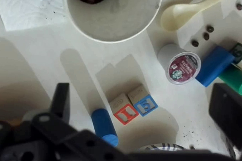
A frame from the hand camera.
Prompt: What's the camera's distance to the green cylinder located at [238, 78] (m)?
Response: 0.371

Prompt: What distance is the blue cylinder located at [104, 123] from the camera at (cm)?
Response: 38.4

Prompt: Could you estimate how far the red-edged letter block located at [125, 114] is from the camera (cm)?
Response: 39.0

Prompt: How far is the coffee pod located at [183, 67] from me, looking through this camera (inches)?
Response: 13.8

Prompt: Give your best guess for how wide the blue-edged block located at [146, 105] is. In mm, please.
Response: 30

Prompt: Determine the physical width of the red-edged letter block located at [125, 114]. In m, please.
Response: 0.031

